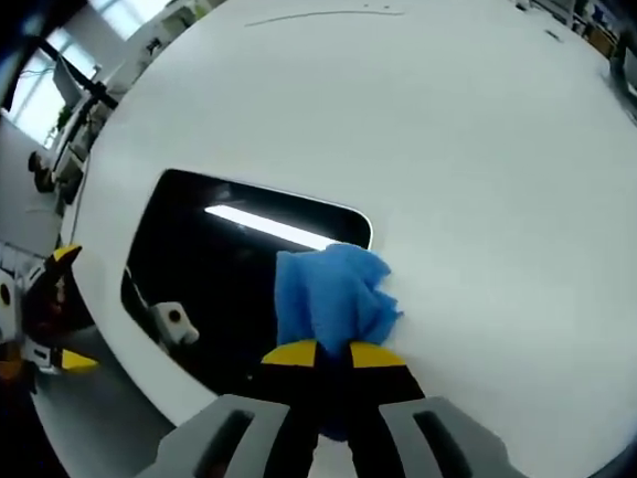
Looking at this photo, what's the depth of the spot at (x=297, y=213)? 15.5 cm
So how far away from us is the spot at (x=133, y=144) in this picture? 27.1 cm
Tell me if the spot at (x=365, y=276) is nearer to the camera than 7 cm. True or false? false
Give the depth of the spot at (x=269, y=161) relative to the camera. 17.8 cm
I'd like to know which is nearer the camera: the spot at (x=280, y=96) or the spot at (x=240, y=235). the spot at (x=240, y=235)
